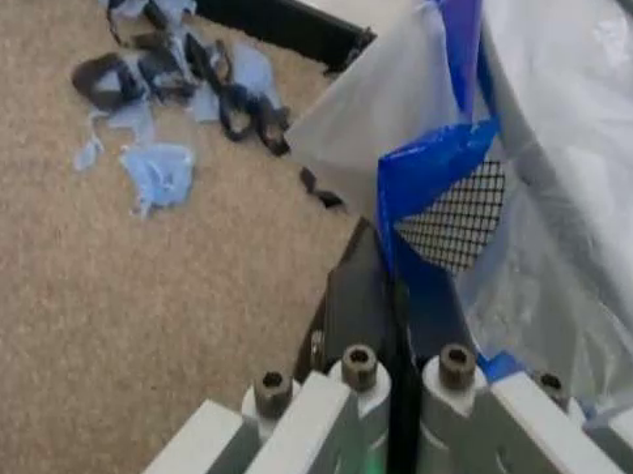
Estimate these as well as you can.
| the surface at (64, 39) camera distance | 41.4 centimetres. |
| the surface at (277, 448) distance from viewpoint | 6.7 centimetres. |
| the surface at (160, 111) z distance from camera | 41.5 centimetres. |
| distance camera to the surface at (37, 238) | 33.1 centimetres. |
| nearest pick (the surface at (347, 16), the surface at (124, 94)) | The surface at (124, 94). |
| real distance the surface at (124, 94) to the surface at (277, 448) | 40.3 centimetres. |
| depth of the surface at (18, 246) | 32.4 centimetres. |
